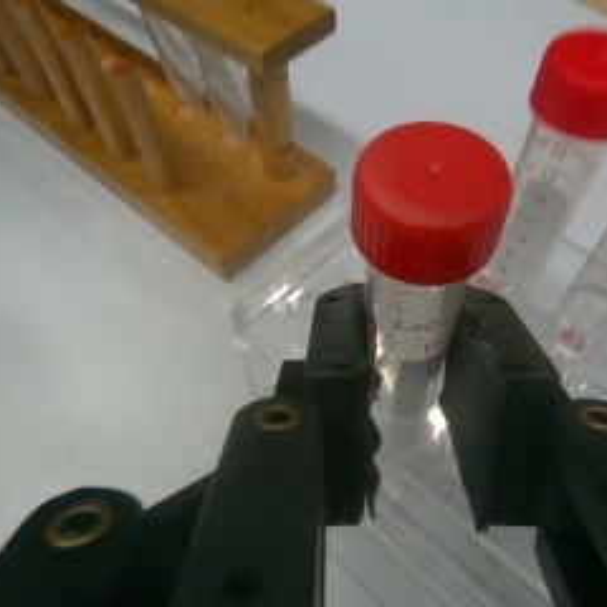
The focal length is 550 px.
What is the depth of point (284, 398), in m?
0.07
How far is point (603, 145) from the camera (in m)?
0.10
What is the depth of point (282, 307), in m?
0.13
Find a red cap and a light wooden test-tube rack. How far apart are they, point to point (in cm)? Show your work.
Red cap: at (431, 170), depth ≈ 6.2 cm
Light wooden test-tube rack: at (226, 193), depth ≈ 22.8 cm
Difference across the image ≈ 6.9 cm
Depth difference = 22.8 − 6.2 = 16.6 cm
Total distance = √(difference across the image² + depth difference²) = √(6.9² + 16.6²) = 18.0 cm
